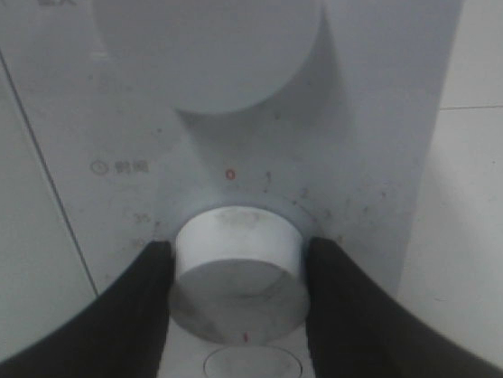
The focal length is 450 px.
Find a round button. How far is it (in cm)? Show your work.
Position in the image: (210, 32)
Edge pixels: (100, 34), (315, 34)
Span in the image = 315 - 100 = 215 px
Actual span ≈ 3.5 cm
Distance from the camera = focal length * actual span / span in the image = 450 * 3.5 / 215 = 7.3 cm
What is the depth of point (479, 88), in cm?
41.4
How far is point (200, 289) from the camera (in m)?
0.110
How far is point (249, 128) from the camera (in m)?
0.103
